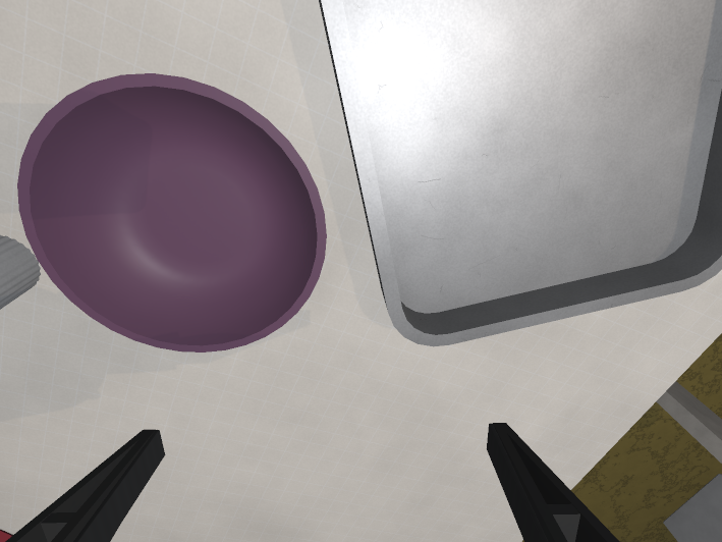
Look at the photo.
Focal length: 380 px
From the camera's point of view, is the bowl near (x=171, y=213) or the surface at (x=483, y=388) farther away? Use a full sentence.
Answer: Of the two, the surface at (x=483, y=388) and the bowl near (x=171, y=213), the farther is the surface at (x=483, y=388).
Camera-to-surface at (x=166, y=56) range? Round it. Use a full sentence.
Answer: Measured from the camera, the surface at (x=166, y=56) is 5 in away.
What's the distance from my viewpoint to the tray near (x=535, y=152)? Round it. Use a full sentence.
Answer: The tray near (x=535, y=152) is at a depth of 5 in.
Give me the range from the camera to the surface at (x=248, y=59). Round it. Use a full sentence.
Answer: Relative to the camera, the surface at (x=248, y=59) sits at a depth of 5 in.
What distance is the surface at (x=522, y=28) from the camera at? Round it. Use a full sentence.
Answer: The camera's distance to the surface at (x=522, y=28) comes out to 5 in.
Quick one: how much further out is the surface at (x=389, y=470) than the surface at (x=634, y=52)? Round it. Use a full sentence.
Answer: In this image, the surface at (x=389, y=470) is behind the surface at (x=634, y=52) by roughly 3 in.
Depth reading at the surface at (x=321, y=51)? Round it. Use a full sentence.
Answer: Relative to the camera, the surface at (x=321, y=51) sits at a depth of 5 in.
